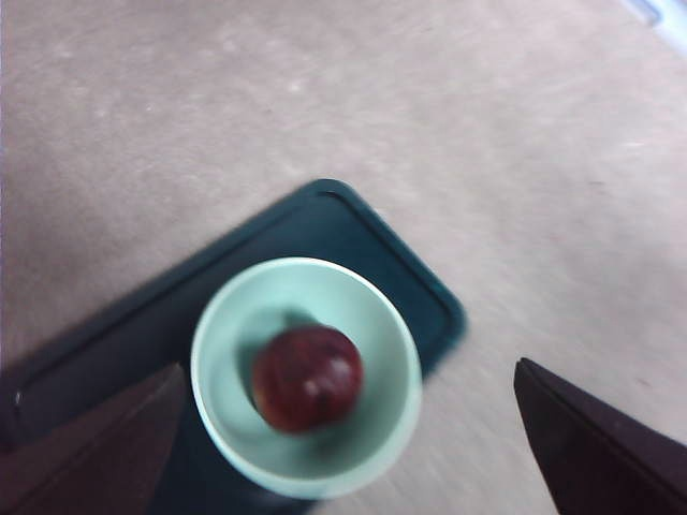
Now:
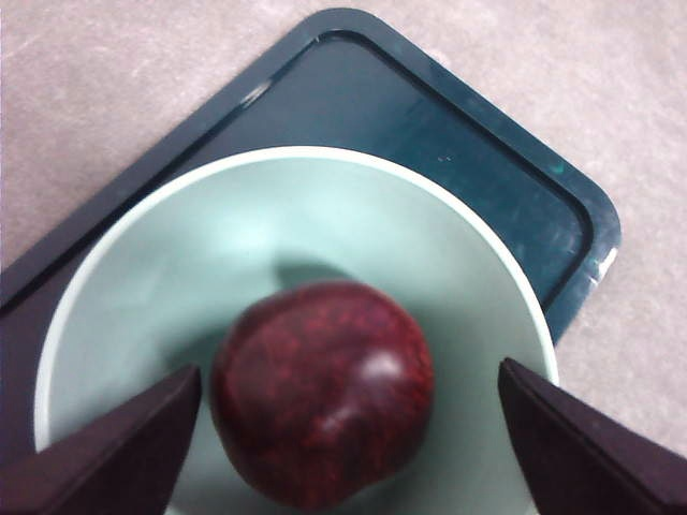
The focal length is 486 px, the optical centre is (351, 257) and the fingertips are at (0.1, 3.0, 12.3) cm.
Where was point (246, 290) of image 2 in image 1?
[266, 325]
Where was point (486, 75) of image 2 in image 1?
[408, 229]
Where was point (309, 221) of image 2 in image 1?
[307, 295]
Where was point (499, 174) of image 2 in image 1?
[407, 285]
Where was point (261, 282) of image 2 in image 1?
[274, 322]
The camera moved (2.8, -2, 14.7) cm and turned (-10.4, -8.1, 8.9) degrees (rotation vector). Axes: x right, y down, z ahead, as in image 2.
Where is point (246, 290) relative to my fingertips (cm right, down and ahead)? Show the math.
Match in image 1: (266, 325)
Lens distortion: small
With the camera's turn undone = (266, 325) rotated by (10.4, 8.1, -8.9) degrees = (340, 243)
Shift in x = 340 − 246 = 94 px
Pixels from centre = 340 − 351 = -11 px
Depth = (focal length × move right − pixels from centre × move ahead) ÷ shift = (486 × 2.8 − (-11) × 14.7) ÷ 94 = (1360.8 − (-161.7)) ÷ 94 = 1522.5 ÷ 94 = 16.2 cm
Right of the camera = (x − centre x) × depth ÷ focal length = (246 − 351) × 16.2 ÷ 486 = -3.5 cm
Down from the camera = (y − centre y) × depth ÷ focal length = (290 − 257) × 16.2 ÷ 486 = 1.1 cm
From the fingertips = (right, down, depth) − fingertips = (-3.5, 1.1, 16.2) − (0.1, 3.0, 12.3) = (-3.6, -1.9, 3.9) cm
Between the fingers? no
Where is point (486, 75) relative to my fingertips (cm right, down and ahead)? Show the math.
Match in image 1: (408, 229)
Lens distortion: small
With the camera's turn undone = (408, 229) rotated by (10.4, 8.1, -8.9) degrees = (470, 122)
Shift in y = 122 − 75 = 47 px
Pixels from centre = 122 − 257 = -135 px
Depth = (focal length × move down − pixels from centre × move ahead) ÷ shift = (486 × (-2) − (-135) × 14.7) ÷ 47 = (-972 − (-1984.5)) ÷ 47 = 1012.5 ÷ 47 = 21.5 cm
Right of the camera = (x − centre x) × depth ÷ focal length = (486 − 351) × 21.5 ÷ 486 = 6.0 cm
Down from the camera = (y − centre y) × depth ÷ focal length = (75 − 257) × 21.5 ÷ 486 = -8.1 cm
From the fingertips = (right, down, depth) − fingertips = (6.0, -8.1, 21.5) − (0.1, 3.0, 12.3) = (5.9, -11.1, 9.2) cm
Between the fingers? no
